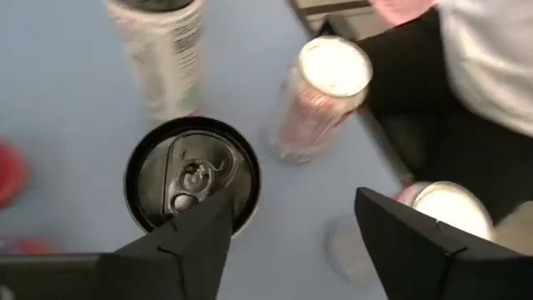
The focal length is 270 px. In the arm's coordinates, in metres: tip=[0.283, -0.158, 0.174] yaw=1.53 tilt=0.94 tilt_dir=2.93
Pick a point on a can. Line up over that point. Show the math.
Can: at (330, 75)
Spot straight below the gripper: (243, 266)
Offset right in the picture ≈ 0.042 m
Offset up in the picture ≈ 0.114 m
Picture right, in the arm's axes = (cos(yaw), sin(yaw)) = (cos(1.53), sin(1.53)) = (0.041, 0.999)
Picture up, in the arm's axes = (-sin(yaw), cos(yaw)) = (-0.999, 0.041)
Move = offset right × picture right + offset up × picture up = 0.042 × (0.041, 0.999) + 0.114 × (-0.999, 0.041) = (-0.112, 0.047) m
New position = tip + move = (0.283, -0.158) + (-0.112, 0.047) = (0.171, -0.111) m
Length of the move = √((-0.112)² + 0.047²) = 0.121 m
Lined up before the move (within 0.02 m)? 0.121 ≥ 0.02, so no
